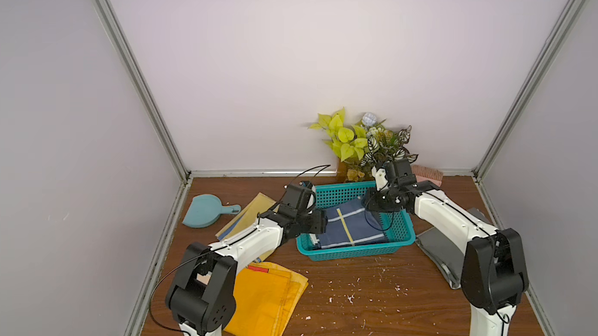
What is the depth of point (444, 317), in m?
0.884
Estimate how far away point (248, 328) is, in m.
0.840
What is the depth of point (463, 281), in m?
0.569
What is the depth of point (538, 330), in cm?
85.3
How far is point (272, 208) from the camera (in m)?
0.758
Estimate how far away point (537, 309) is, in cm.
93.5
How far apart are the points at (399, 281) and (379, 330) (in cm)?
16.2
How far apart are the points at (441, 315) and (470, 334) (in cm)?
24.9
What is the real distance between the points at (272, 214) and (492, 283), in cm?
45.5
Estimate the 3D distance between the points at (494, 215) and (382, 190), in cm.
58.0
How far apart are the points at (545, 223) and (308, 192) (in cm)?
56.8
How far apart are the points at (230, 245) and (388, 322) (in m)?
0.539
